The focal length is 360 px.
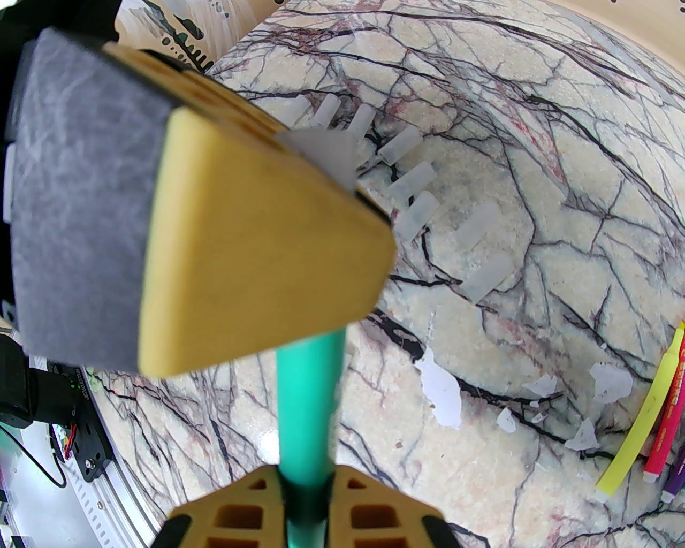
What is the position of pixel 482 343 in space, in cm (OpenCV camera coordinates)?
(10.4, 4.0, 19.3)

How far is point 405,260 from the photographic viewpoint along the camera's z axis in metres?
0.233

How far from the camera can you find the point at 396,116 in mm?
276

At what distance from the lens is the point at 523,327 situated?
0.184 metres

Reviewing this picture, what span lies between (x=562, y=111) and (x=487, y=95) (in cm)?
6.9

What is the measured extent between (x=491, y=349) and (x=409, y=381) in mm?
54

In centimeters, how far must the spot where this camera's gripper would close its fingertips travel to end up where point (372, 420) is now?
12.9

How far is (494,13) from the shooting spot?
0.270m

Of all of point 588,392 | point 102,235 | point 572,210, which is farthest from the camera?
point 572,210

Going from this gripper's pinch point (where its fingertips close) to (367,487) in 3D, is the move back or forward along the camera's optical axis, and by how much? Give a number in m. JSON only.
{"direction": "back", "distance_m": 0.019}

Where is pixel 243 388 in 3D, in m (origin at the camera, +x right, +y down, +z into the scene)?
(-0.048, 0.082, 0.254)

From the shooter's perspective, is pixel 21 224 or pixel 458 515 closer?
pixel 21 224

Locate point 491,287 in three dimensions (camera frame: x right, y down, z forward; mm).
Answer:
(113, 6, 201)

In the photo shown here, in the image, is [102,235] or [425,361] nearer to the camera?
[102,235]

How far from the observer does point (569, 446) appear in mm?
146

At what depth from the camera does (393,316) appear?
224 mm

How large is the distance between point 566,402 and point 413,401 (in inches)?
3.88

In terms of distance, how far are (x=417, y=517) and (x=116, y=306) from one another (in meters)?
0.066

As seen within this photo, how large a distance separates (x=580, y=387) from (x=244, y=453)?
230 millimetres

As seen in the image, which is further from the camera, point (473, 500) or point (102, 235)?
point (473, 500)

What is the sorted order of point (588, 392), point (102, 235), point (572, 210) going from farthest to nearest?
1. point (572, 210)
2. point (588, 392)
3. point (102, 235)

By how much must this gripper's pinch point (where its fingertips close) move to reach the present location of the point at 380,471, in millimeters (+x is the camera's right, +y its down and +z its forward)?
(42, 70, 103)

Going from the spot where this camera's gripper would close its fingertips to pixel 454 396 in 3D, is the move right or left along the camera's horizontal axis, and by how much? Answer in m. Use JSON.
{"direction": "right", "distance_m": 0.084}

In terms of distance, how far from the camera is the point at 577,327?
0.167 metres

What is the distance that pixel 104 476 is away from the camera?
0.950ft

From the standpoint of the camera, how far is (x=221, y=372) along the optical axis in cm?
26.6

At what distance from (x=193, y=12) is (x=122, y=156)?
1.997 feet
